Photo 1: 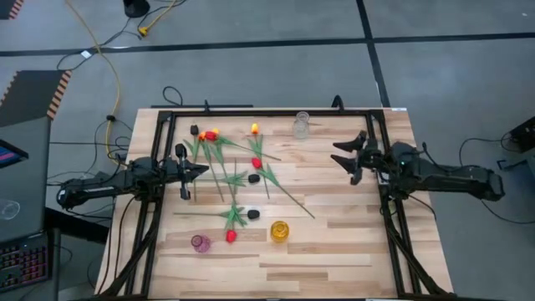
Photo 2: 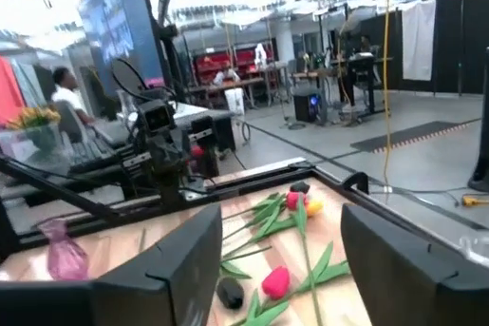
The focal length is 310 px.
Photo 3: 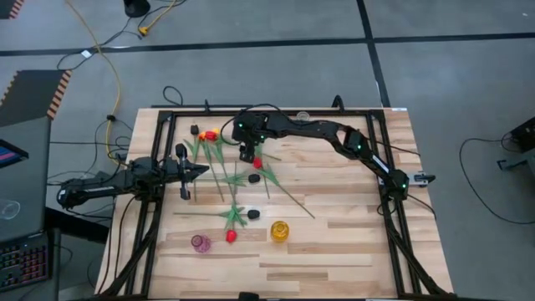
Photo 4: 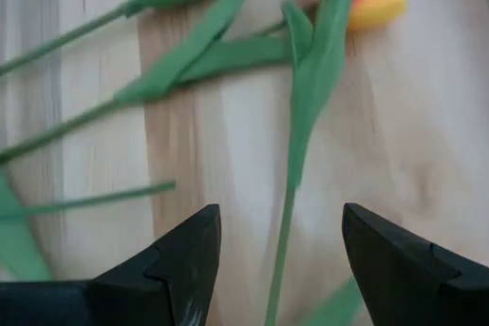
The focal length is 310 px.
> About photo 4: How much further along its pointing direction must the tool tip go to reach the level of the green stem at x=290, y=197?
Approx. 4.6 cm.
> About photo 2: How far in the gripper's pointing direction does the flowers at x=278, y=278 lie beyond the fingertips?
Approx. 24.4 cm.
